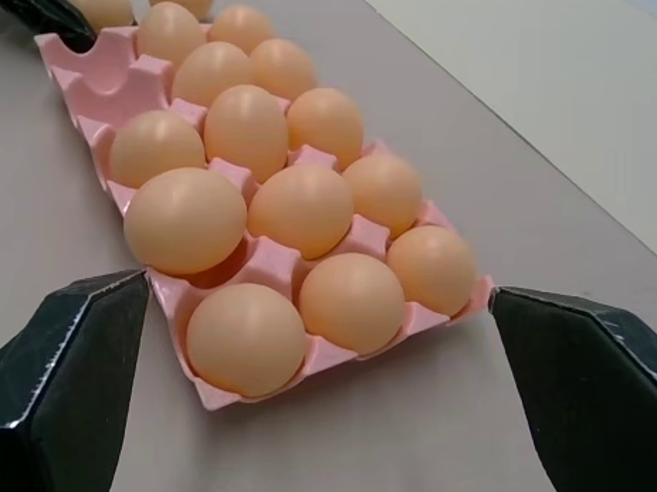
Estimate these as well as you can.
Tell me how much more distant the surface at column 368, row 180 is than the surface at column 115, row 447. No need to be exact.
7in
Please report the distance between the lens and the surface at column 571, row 352. No need to be exact.
3in
Please tell me the depth of the surface at column 515, row 335 as seen from the camera. No need to be exact.
4in
Is the surface at column 189, row 77 nearer the camera than the surface at column 332, row 254, or is it the reverse?
the surface at column 332, row 254
